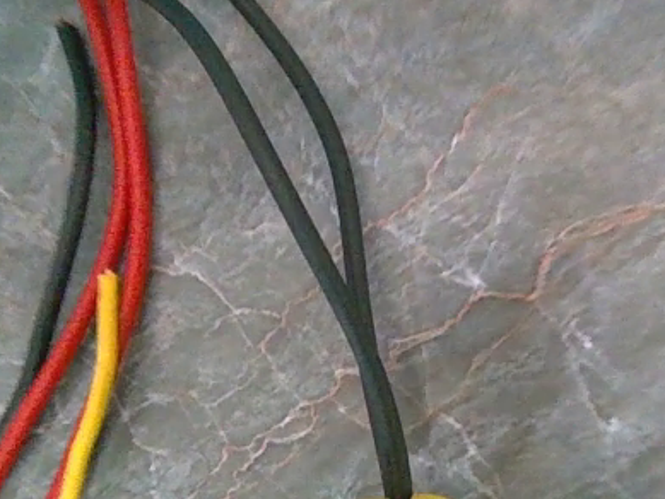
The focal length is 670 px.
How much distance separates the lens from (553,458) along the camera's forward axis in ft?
0.324

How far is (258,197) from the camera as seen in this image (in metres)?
0.114

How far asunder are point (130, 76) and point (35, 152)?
0.92 inches

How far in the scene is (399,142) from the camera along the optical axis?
0.110m

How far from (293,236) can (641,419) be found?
0.062m

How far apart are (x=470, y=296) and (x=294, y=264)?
0.096ft

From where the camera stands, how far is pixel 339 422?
10.7 centimetres

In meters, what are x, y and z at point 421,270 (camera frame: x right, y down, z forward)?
(0.014, 0.003, 0.107)

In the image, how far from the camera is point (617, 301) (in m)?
0.099

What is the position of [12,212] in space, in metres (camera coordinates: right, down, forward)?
(-0.056, -0.006, 0.125)

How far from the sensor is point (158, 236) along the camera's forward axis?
11.8 cm

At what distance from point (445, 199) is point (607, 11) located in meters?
0.040

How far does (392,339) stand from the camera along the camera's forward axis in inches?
4.20

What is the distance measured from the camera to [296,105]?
114mm

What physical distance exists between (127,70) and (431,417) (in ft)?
0.250

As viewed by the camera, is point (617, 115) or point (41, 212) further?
point (41, 212)

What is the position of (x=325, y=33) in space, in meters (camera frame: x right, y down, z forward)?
(-0.001, -0.036, 0.115)

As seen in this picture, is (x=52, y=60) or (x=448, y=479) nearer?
(x=448, y=479)

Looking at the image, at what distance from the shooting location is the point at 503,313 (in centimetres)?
10.3

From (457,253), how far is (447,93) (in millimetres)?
26
